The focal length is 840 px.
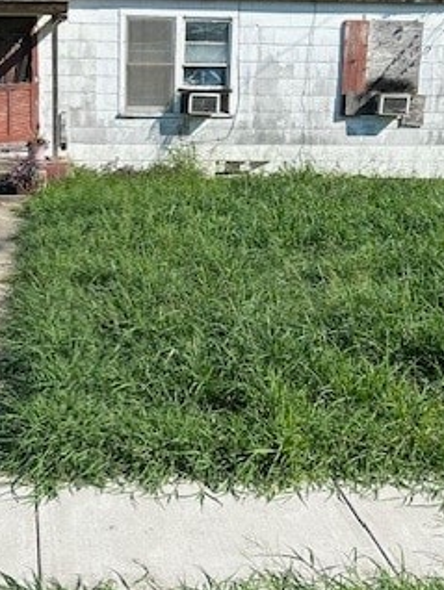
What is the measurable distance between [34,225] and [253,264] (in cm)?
317

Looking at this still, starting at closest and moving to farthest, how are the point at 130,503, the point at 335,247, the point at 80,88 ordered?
the point at 130,503, the point at 335,247, the point at 80,88

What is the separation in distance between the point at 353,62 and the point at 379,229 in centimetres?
689

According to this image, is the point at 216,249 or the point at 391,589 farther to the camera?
the point at 216,249

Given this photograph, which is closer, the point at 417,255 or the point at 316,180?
the point at 417,255

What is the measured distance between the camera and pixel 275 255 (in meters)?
6.96

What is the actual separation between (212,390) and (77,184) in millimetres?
7805

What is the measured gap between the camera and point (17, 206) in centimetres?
1087

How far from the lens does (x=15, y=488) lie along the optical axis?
11.7 feet

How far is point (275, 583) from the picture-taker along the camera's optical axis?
2.80 m

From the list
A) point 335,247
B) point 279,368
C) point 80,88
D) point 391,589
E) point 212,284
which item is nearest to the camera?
point 391,589

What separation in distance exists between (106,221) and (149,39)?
6228 mm

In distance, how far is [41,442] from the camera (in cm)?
379

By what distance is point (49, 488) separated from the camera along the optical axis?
140 inches

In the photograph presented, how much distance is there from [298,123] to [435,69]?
2.53 m

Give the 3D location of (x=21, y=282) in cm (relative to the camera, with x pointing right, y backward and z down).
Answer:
(-160, -655, -10)

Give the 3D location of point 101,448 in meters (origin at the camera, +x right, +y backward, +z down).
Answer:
(-0.55, -3.82, 0.69)

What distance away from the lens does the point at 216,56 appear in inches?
538

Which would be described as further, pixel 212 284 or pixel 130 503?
pixel 212 284

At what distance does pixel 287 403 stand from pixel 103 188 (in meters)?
7.07

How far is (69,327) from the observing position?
5119 mm

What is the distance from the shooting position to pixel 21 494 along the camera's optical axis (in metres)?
3.53

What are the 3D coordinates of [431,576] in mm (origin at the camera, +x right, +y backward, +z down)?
(708, -3011, 956)
